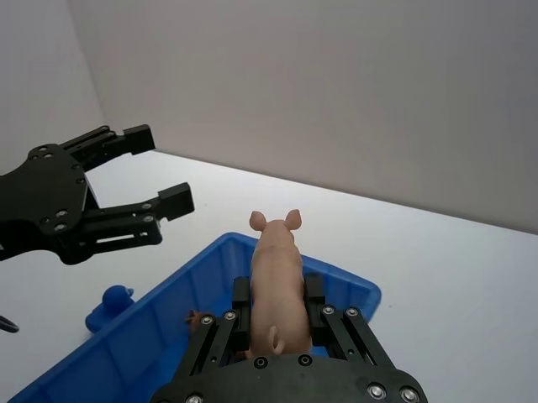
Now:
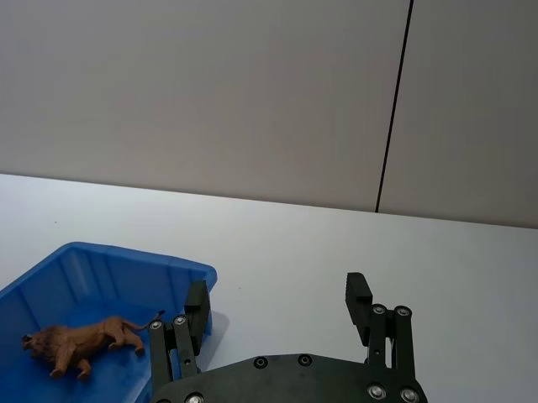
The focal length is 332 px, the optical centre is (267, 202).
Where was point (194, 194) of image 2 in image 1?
[334, 191]
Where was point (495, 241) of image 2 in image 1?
out of view
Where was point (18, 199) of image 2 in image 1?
[174, 177]
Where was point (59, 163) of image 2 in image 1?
[208, 147]
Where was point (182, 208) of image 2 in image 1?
[323, 205]
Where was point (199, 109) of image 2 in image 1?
[355, 103]
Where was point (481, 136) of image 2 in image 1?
out of view
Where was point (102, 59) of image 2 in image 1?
[263, 49]
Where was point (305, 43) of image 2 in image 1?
[508, 26]
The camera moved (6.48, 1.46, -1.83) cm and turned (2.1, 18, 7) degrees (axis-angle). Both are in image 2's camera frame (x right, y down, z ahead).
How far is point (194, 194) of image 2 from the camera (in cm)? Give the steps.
In image 1: (334, 191)
Lens distortion: small
Without the rotation = (334, 191) rotated by (-2.1, -18, -7) degrees = (228, 202)
Shift in x = 228 - 194 = 34 px
Pixels from centre = 228 - 267 = -39 px
Depth = (focal length · move right - pixels from centre · move ahead) / shift = (332 · 6.48 - (-39) · (-1.83)) / 34 = (2151.36 - 71.37) / 34 = 2079.99 / 34 = 61.2 cm
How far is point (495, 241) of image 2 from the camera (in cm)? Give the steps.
In image 1: out of view, so can't triangulate
Depth ≈ 47.9 cm
